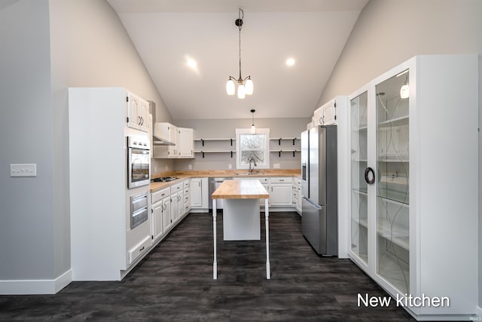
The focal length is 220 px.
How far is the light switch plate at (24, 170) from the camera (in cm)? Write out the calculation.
Edge pixels: (10, 170), (36, 170)
Physical size ≈ 25.8 cm
Size in the image = 36 − 10 = 26 px
Depth = focal length × physical size ÷ size in the image = 220 × 25.8 ÷ 26 = 218.3 cm
